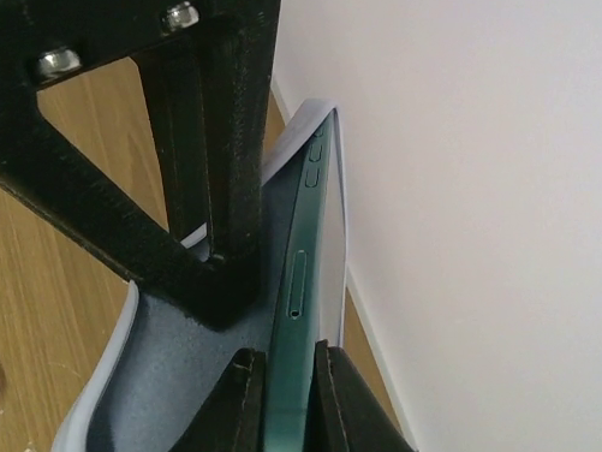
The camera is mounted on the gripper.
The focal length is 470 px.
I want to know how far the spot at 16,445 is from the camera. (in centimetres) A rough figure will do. The spot at 16,445 sits about 29 cm away.
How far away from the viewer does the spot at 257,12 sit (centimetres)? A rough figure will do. Maybe 8 cm.
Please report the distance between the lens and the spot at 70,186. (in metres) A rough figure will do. Maybe 0.07 m.
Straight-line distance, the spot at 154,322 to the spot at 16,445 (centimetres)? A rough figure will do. About 26 cm, straight-line.
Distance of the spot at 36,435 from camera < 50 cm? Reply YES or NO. YES
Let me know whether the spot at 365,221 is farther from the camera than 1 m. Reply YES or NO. NO
